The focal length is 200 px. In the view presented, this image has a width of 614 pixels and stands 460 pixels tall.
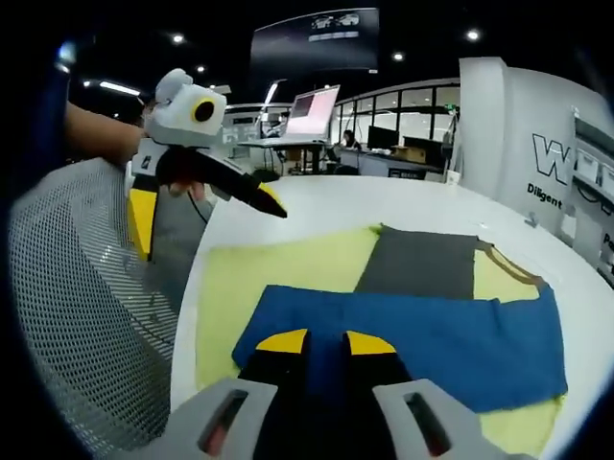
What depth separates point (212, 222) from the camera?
0.313 meters

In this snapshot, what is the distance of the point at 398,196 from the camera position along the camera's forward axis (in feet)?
1.720

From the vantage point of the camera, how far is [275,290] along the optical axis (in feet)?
0.590

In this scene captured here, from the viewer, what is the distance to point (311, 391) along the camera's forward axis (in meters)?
0.098

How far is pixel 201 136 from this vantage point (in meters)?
0.165

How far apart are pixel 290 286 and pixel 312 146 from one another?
0.656 metres

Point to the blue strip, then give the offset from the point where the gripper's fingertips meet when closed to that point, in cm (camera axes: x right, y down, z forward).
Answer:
(413, 335), offset (6.2, 2.0, 0.7)

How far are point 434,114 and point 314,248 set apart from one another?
4.150 m

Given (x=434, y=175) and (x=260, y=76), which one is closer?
(x=434, y=175)

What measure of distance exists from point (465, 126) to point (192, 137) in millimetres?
2919

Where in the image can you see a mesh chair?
[87, 316]

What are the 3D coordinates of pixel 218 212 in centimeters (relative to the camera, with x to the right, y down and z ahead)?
(-19.7, -5.4, 35.7)

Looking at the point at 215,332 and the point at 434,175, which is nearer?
the point at 215,332

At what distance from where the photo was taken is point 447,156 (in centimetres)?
206.7

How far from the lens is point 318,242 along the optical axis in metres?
0.266

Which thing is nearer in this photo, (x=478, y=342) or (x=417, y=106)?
(x=478, y=342)

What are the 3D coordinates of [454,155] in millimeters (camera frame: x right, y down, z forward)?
(1676, -1055, 1958)

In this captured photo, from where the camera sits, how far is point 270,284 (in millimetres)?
190

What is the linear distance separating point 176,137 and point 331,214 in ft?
0.929
